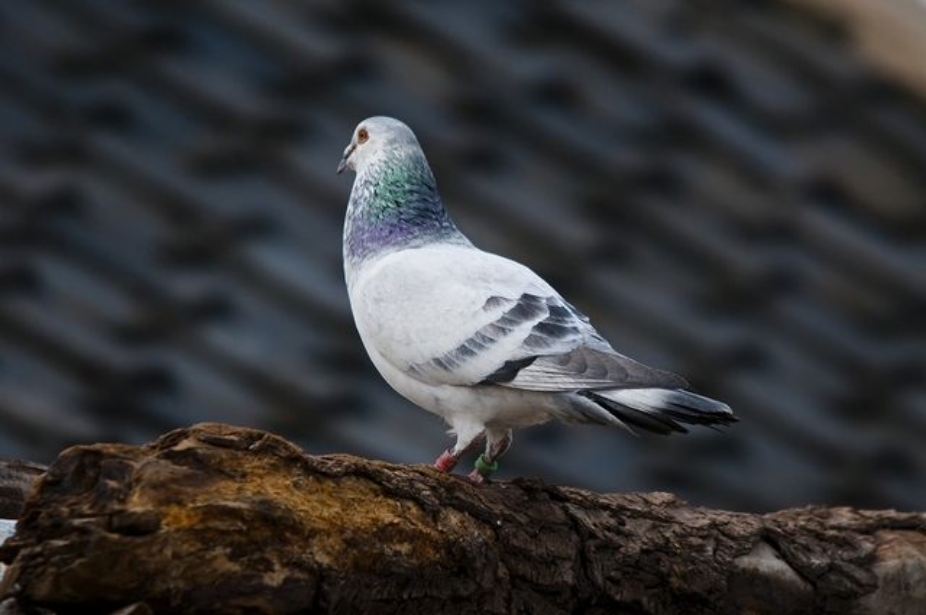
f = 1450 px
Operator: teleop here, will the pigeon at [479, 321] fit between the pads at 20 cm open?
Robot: yes
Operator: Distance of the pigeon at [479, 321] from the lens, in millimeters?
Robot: Depth: 958 mm.
